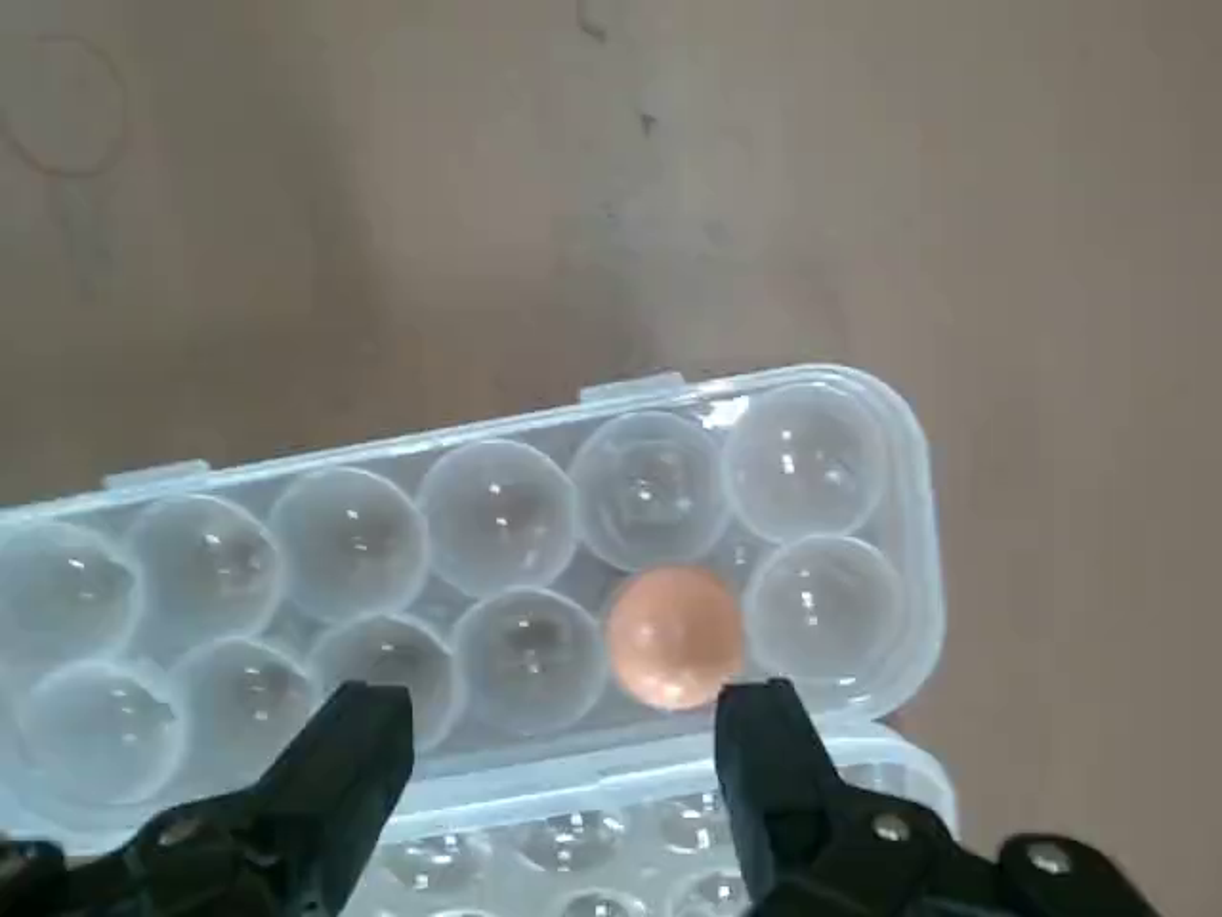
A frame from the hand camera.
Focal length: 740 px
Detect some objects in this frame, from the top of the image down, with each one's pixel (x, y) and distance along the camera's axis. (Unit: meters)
1. brown egg: [674, 635]; 0.211 m
2. clear plastic egg carton: [165, 635]; 0.239 m
3. clear plastic egg carton: [659, 845]; 0.255 m

